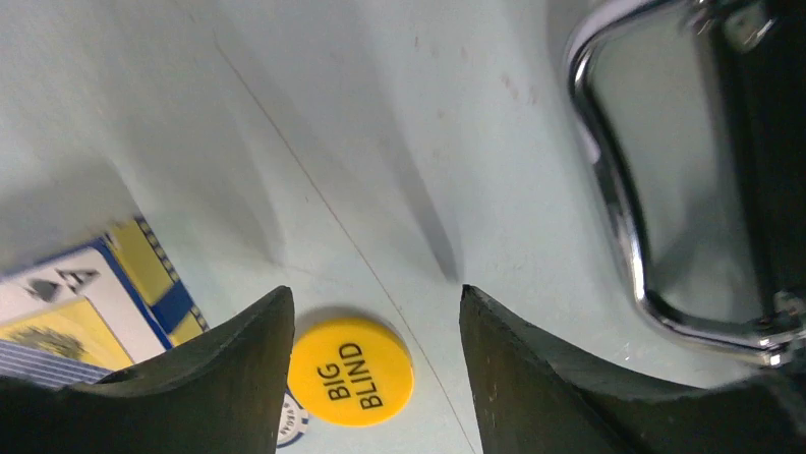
How far away does the yellow BIG BLIND disc sit from the point where this was shot? A rough figure will do. Reply in plain English. Answer: Somewhere near 17 centimeters.
How big is the sideways gap from the hand to the yellow BIG BLIND disc, and which way? A rough figure will do. Reply in plain English. Answer: My estimate is 1 centimeter to the left.
